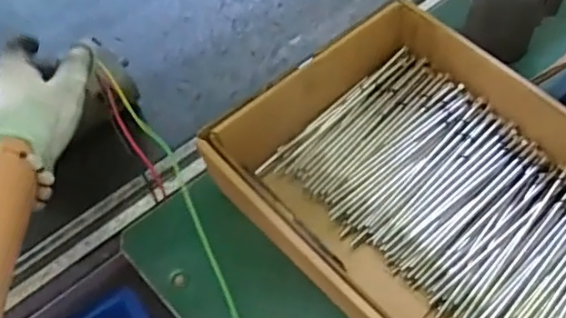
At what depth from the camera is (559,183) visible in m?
0.506

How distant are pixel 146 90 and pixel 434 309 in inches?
16.23

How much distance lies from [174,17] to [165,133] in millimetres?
179

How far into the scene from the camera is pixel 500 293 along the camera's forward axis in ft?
1.551

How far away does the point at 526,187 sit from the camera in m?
0.523

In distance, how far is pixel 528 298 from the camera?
0.464 metres

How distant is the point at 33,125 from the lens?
1.544 ft

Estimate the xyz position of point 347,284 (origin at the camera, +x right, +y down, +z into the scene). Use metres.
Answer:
(0.051, 0.100, 0.452)

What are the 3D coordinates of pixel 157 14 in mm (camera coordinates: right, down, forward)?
(-150, -179, 771)

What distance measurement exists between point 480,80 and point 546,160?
0.339 feet

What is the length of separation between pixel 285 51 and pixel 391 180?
24.1cm

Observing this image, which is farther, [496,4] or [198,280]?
[496,4]

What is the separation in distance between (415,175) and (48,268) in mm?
354

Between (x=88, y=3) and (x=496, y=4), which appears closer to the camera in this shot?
(x=496, y=4)

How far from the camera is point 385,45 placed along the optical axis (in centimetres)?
61.0

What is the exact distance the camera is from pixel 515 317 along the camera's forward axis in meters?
0.458

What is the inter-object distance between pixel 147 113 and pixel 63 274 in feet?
0.644

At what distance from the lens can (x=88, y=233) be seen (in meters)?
0.602

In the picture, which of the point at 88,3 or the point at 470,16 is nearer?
the point at 470,16

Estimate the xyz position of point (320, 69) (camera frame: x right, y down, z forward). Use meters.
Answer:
(0.039, -0.087, 0.577)

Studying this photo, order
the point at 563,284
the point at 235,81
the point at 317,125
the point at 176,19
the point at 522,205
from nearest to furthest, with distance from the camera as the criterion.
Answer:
1. the point at 563,284
2. the point at 522,205
3. the point at 317,125
4. the point at 235,81
5. the point at 176,19

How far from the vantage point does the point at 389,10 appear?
23.02 inches

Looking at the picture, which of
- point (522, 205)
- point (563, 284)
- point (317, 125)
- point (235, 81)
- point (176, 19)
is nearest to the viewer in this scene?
point (563, 284)
